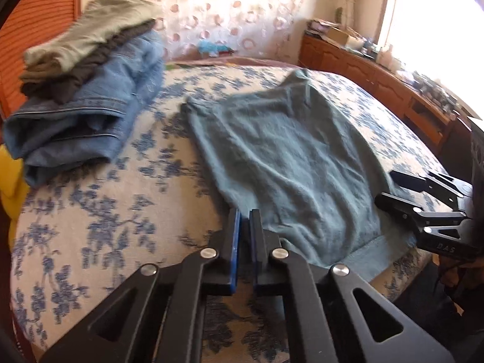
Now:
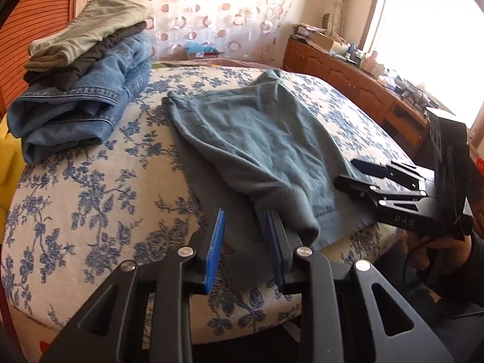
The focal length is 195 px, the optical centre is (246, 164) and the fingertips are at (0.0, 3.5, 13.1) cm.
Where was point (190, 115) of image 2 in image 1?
[213, 125]
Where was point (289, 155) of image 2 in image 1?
[330, 170]
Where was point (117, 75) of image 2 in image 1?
[124, 82]
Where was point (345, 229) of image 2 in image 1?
[391, 256]
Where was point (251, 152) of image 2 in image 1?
[289, 170]
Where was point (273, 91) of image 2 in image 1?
[303, 94]
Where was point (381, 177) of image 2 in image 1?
[419, 191]
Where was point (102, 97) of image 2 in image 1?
[106, 109]
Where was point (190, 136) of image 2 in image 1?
[215, 152]
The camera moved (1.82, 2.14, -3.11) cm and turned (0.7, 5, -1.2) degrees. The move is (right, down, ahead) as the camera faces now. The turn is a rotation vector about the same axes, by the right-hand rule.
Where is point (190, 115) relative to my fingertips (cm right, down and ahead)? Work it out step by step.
In image 1: (213, 125)
Lens distortion: too large to triangulate
Depth by eye ≈ 23.9 cm
Right of the camera ≈ -7.2 cm
Down from the camera ≈ -6.3 cm
From the fingertips = (right, down, depth) - fingertips = (-7.2, -6.3, 23.9) - (0.0, 3.5, 13.1) = (-7.2, -9.8, 10.8) cm
Is that point where the fingertips would close? no
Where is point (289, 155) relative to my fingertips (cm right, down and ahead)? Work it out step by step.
In image 1: (330, 170)
Lens distortion: too large to triangulate
Depth by eye ≈ 22.1 cm
Right of the camera = (x - centre x) × depth / focal length = (289 - 246) × 22.1 / 195 = 4.9 cm
Down from the camera = (y - centre y) × depth / focal length = (155 - 164) × 22.1 / 195 = -1.0 cm
From the fingertips = (right, down, depth) - fingertips = (4.9, -1.0, 22.1) - (0.0, 3.5, 13.1) = (4.9, -4.5, 9.0) cm
Is that point where the fingertips would close? no
